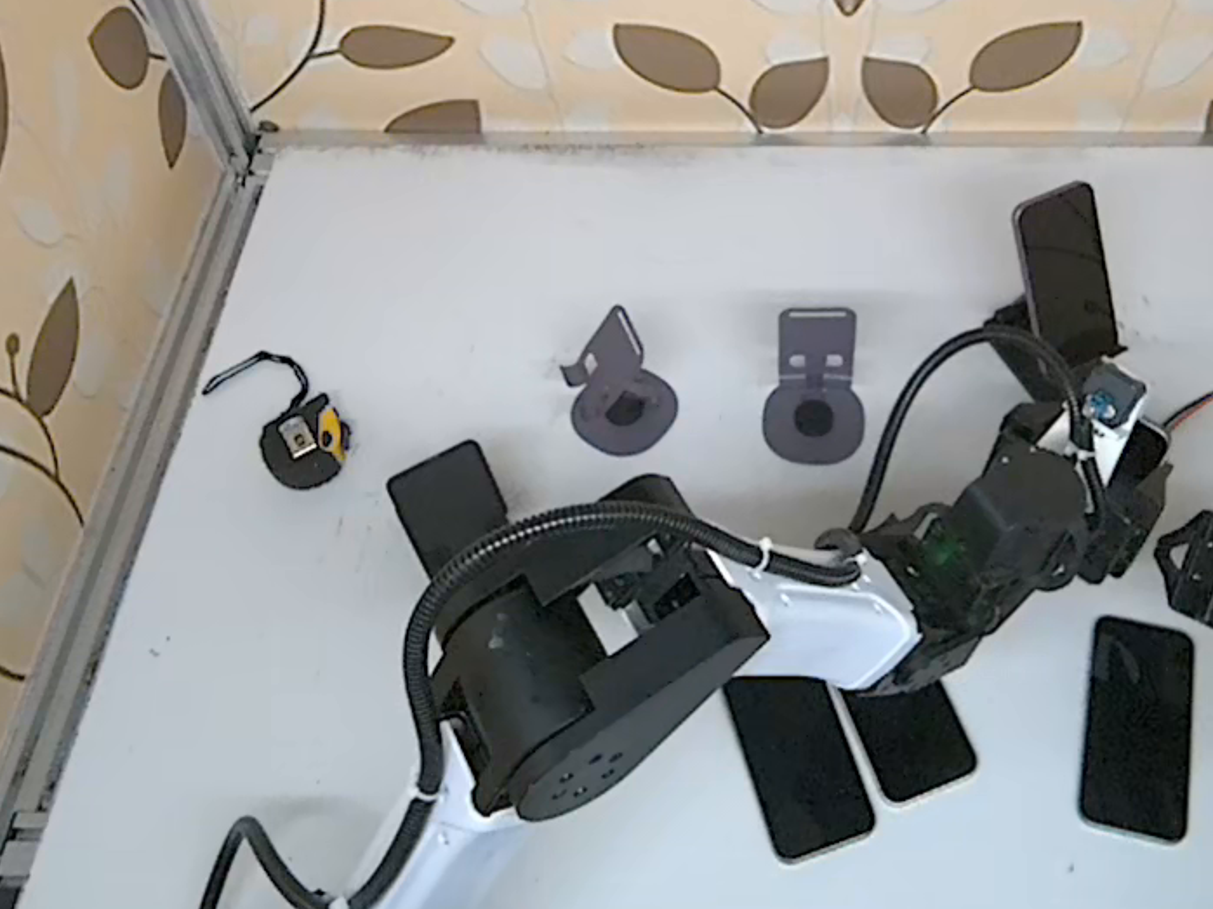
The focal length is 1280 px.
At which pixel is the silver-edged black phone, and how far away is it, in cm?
(916, 741), 85.5 cm
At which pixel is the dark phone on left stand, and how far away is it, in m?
(789, 727), 0.867 m
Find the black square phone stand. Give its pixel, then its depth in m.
(449, 499), 0.881 m
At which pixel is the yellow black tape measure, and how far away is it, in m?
(318, 437), 0.988 m
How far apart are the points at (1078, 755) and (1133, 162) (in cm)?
58.1
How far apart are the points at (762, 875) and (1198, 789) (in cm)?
29.4
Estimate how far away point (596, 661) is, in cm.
52.7
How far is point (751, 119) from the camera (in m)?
1.26
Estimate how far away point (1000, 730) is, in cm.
86.9
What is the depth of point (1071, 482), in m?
0.72
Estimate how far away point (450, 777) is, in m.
0.56
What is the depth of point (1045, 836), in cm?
83.0
